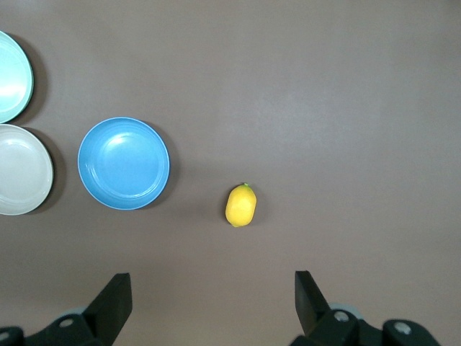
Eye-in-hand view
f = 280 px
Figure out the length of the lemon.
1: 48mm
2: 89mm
2

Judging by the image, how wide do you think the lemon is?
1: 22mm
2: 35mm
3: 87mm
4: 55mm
4

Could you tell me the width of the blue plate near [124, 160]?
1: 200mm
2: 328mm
1

